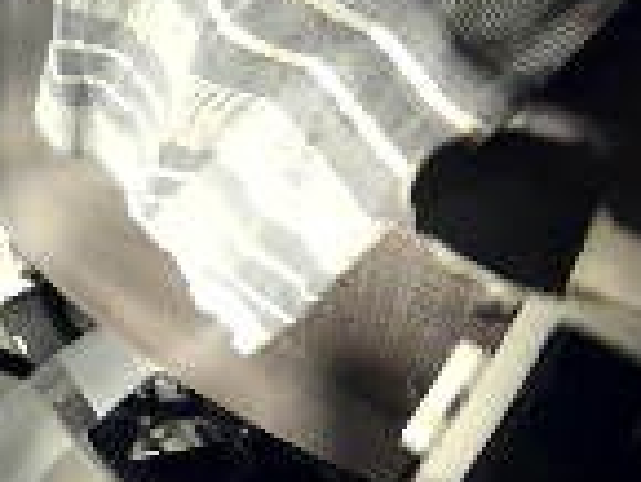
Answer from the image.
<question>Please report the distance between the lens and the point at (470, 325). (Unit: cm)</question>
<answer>8.1</answer>
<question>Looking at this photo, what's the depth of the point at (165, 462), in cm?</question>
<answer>41.5</answer>
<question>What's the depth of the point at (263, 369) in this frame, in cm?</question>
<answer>14.5</answer>
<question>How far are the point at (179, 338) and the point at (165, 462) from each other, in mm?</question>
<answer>386</answer>
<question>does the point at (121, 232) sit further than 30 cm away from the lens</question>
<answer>no</answer>
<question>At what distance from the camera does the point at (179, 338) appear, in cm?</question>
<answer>18.1</answer>
